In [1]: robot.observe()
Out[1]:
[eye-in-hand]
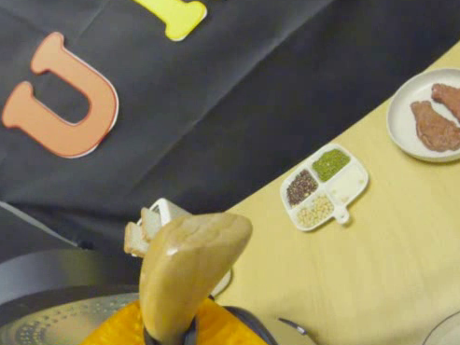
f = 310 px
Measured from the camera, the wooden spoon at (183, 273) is 9 cm away.
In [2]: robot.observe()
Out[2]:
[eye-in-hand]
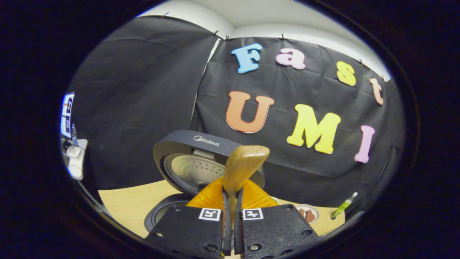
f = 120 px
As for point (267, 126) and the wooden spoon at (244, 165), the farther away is point (267, 126).
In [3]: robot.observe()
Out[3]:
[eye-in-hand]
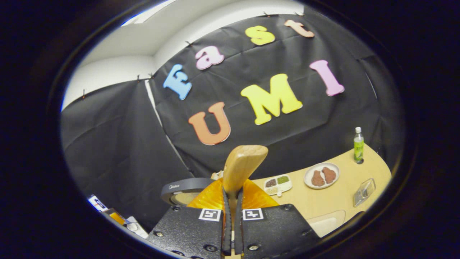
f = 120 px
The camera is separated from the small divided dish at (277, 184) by 57 cm.
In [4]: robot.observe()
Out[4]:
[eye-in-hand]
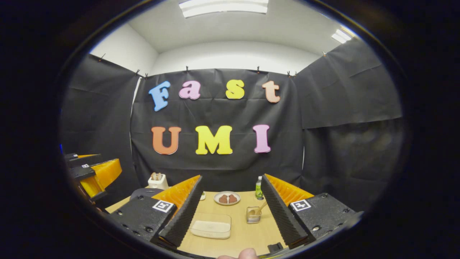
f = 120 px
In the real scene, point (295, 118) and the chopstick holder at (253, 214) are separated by 109 cm, point to point.
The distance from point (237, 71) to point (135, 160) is 154 cm.
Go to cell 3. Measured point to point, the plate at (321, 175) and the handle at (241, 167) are 63 cm apart.
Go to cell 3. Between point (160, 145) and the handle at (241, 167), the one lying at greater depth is point (160, 145).
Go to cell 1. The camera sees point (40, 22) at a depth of 50 cm.
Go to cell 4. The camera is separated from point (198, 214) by 53 cm.
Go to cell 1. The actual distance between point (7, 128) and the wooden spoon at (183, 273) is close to 79 cm.
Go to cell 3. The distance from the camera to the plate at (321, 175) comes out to 43 cm.
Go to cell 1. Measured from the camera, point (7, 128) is 62 cm away.
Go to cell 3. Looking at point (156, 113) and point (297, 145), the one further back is point (156, 113).
